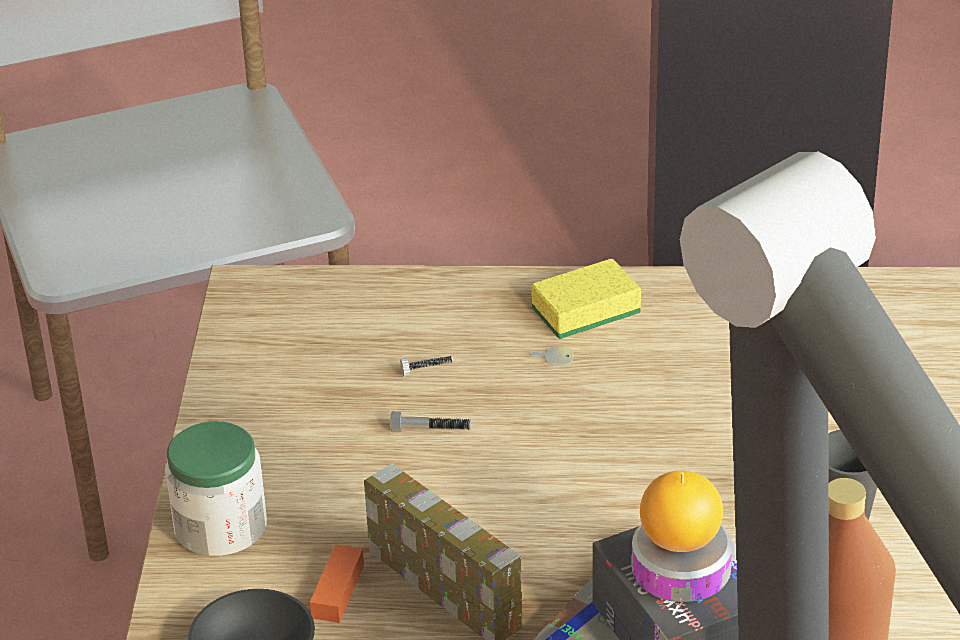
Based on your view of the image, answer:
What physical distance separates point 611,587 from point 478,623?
14.0 cm

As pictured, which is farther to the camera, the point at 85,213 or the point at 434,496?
the point at 85,213

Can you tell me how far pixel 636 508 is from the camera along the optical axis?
86.34 inches

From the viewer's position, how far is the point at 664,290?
2.47m

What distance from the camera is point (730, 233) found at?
141.2 cm

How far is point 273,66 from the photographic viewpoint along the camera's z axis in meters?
4.24

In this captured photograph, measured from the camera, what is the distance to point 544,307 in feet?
7.92

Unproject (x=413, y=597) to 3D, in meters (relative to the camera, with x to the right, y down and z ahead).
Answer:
(-0.061, 0.255, 2.105)

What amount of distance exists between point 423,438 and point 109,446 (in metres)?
1.21

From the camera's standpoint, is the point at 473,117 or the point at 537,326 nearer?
the point at 537,326

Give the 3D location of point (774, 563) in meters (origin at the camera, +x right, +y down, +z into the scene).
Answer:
(0.201, 0.166, 1.560)

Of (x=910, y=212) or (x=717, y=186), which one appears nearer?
(x=717, y=186)

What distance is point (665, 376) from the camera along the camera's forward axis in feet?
7.71

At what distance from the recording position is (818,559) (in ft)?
5.14

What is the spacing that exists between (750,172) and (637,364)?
0.98 meters

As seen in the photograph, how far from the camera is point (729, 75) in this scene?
319.0 centimetres

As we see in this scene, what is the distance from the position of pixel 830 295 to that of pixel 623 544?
2.058 ft

